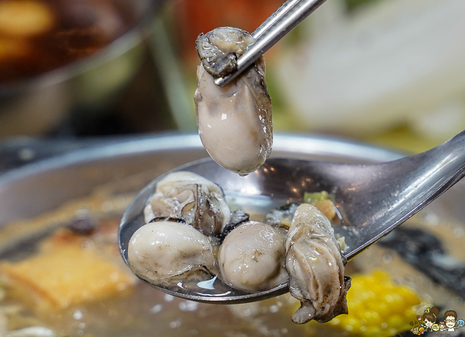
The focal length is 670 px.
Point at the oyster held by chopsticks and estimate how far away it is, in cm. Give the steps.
Pixel: (232, 102)
Endpoints: (219, 28), (244, 174)
Apparent size = sqrt((244 - 219)^2 + (174 - 28)^2) = 148 px
Physical size ≈ 4.9 cm
Depth = focal length * physical size / apparent size = 670 * 4.9 / 148 = 22.2 cm
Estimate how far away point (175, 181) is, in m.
0.261
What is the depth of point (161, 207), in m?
0.256
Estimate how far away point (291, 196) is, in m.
0.270
